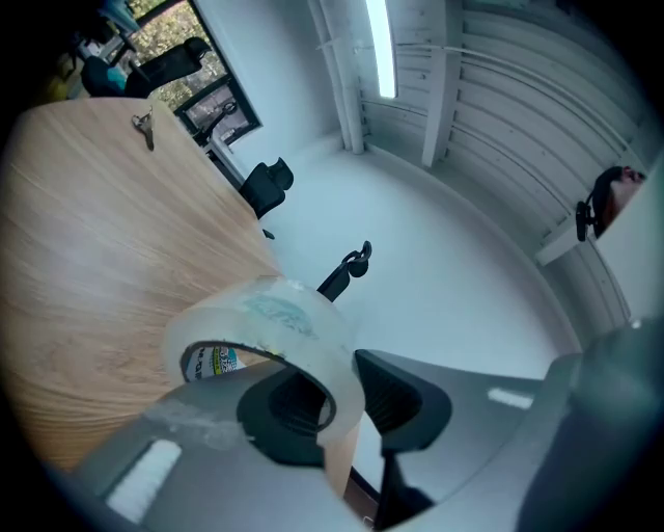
Distance, the surface at (x=264, y=192) to the surface at (x=465, y=256)? A rough figure will do. Write numbers in words. -> one hundred ninety centimetres
Distance, the surface at (x=233, y=322) to the surface at (x=398, y=164)? A rough figure will do. Write numbers in words. -> two hundred forty centimetres
Distance, the surface at (x=413, y=286) to the surface at (x=326, y=192)? A rough figure will do. Write numbers in words. -> one hundred forty-seven centimetres
Taking 230 centimetres as the threshold, is the surface at (x=459, y=272) beyond it from the camera? Return a boolean. -> false
Please tell me the depth of the surface at (x=326, y=192) as seen from the camera. A rough figure will do. Write numbers in words. -> one hundred eighty-four centimetres
Between the surface at (x=413, y=286) and the surface at (x=233, y=322), which is further from where the shot was taken? -> the surface at (x=413, y=286)
